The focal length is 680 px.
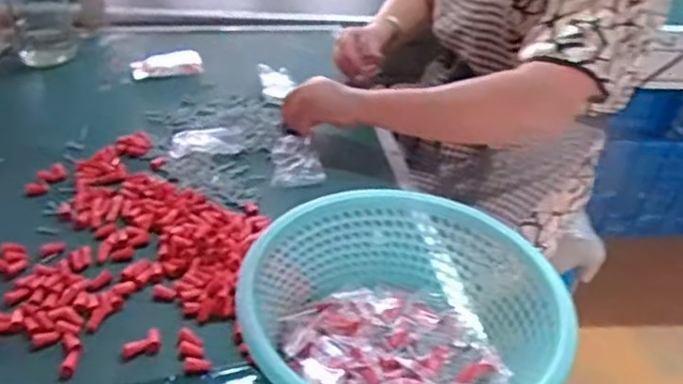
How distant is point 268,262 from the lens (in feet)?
2.001

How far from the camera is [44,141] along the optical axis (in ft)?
2.901

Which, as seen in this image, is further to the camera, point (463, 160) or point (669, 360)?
point (669, 360)

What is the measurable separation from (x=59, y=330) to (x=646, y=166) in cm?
178.5

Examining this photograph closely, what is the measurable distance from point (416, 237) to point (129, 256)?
310 mm

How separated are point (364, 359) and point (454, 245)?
0.171 m

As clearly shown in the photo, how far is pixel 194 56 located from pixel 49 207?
1.356 feet

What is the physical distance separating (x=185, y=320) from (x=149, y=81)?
1.698 feet

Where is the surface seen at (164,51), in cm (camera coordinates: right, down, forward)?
(-29.1, -23.1, 110.6)

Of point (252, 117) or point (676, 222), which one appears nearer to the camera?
point (252, 117)

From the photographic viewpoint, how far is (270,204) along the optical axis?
817mm

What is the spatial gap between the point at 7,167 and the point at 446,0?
2.248 feet

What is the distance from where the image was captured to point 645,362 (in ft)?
5.760

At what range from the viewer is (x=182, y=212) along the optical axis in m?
0.771

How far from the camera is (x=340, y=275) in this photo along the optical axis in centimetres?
69.6

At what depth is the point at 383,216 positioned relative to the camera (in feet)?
2.255

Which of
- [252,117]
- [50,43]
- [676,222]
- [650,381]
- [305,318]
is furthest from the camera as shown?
[676,222]

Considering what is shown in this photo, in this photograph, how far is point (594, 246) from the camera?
1.263 metres

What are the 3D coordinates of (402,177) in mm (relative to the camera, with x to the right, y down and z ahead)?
(76, -17, 870)

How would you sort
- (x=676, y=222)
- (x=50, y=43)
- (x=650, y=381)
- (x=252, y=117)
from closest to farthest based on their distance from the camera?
(x=252, y=117) → (x=50, y=43) → (x=650, y=381) → (x=676, y=222)

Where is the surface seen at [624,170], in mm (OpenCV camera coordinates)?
(817, -60, 2027)

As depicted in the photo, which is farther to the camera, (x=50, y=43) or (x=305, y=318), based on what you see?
(x=50, y=43)

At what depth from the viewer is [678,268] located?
2110 mm
